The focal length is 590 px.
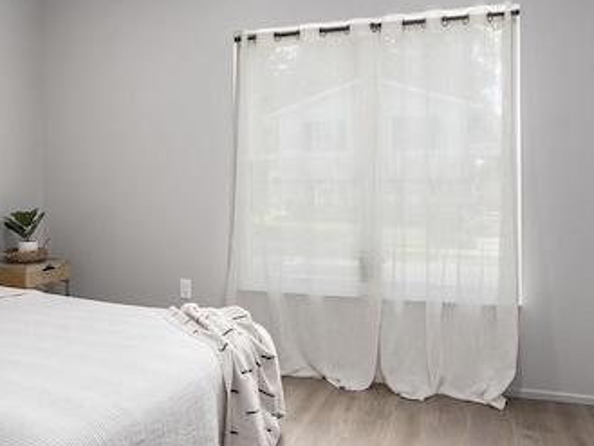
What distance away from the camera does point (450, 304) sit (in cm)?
331

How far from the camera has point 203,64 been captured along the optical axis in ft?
12.2

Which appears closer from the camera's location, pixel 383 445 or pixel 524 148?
pixel 383 445

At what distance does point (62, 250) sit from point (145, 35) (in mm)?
1626

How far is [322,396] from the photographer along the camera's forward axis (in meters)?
3.27

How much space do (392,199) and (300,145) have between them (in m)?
0.63

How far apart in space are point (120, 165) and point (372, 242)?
1.80m

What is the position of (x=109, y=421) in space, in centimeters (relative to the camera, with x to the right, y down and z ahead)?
(-52, 55, 163)

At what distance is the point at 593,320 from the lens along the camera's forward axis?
316 cm

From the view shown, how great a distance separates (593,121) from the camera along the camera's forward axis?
310 cm

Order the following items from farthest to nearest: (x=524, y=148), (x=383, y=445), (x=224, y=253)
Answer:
1. (x=224, y=253)
2. (x=524, y=148)
3. (x=383, y=445)

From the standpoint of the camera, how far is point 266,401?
2564mm

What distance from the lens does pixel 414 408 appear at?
312 cm

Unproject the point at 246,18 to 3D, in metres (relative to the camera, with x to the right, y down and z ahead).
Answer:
(-0.32, -1.27, 3.62)

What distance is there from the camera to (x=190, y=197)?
381 centimetres

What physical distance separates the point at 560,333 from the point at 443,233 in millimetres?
771

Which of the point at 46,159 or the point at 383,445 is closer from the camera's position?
the point at 383,445

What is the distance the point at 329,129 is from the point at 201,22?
3.66ft

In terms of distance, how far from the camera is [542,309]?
322 centimetres

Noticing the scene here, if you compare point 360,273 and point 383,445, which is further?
point 360,273

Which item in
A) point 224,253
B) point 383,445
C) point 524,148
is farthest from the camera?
point 224,253

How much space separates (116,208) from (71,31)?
4.29ft

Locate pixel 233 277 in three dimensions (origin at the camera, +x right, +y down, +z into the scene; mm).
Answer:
(-399, 334, 3680)
